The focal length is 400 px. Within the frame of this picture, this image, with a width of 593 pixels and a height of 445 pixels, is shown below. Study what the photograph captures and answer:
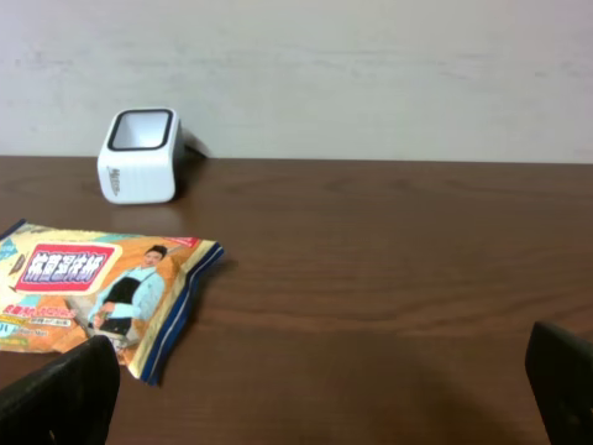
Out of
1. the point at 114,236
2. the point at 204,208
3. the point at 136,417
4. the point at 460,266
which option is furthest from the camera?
the point at 204,208

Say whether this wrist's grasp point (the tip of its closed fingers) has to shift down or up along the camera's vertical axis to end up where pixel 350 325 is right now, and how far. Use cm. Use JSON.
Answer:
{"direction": "down", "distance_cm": 4.9}

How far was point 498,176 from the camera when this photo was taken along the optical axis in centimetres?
55.4

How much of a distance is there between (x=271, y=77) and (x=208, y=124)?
0.386 ft

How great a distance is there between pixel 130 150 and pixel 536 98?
0.539 m

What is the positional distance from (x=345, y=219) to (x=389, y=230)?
0.174 feet

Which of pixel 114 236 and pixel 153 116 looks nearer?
pixel 114 236

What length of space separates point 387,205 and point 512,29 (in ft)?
0.917

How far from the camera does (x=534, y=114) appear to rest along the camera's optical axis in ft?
1.796

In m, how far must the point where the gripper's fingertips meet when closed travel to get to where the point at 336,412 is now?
0.191

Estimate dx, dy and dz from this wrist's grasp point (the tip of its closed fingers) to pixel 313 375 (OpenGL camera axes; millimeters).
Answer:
(8, -75, -192)

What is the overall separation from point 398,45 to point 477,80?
0.394ft

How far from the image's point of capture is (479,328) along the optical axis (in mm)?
318

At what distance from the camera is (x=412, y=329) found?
0.320 m

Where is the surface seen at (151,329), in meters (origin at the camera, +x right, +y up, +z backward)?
(-0.103, -0.076, -0.291)

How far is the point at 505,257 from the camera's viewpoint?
1.298 feet

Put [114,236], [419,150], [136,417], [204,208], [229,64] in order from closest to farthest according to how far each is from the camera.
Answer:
[136,417]
[114,236]
[204,208]
[229,64]
[419,150]

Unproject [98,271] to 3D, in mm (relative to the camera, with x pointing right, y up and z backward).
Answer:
(-152, -38, -315)

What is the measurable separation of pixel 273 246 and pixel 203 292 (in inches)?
3.60

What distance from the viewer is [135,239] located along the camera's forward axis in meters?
0.340

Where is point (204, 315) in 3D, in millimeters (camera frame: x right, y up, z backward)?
(-77, -78, -340)

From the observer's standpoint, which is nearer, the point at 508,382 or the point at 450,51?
the point at 508,382

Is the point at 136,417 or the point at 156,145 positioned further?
the point at 156,145

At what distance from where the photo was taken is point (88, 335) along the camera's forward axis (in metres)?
0.283

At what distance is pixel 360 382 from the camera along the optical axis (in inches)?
11.04

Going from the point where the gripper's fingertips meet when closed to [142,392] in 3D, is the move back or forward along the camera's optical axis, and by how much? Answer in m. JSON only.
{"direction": "forward", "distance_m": 0.185}

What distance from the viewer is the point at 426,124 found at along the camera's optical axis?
1.861 ft
